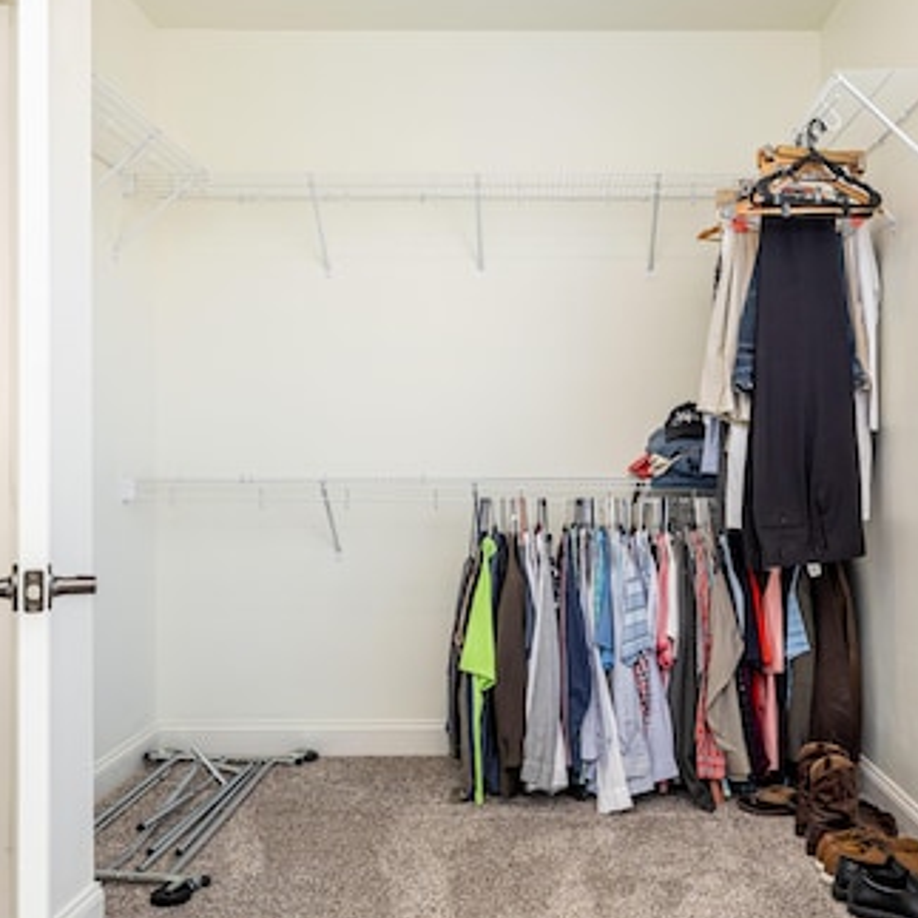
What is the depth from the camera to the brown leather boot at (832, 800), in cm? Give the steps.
Edges: (820, 751), (814, 853)
Real span across the view ≈ 29.8 cm
Apparent span = √((820 - 814)² + (853 - 751)²) = 102 px
Focal length ≈ 790 px
Depth = focal length · real span / apparent span = 790 · 29.8 / 102 = 230.8 cm
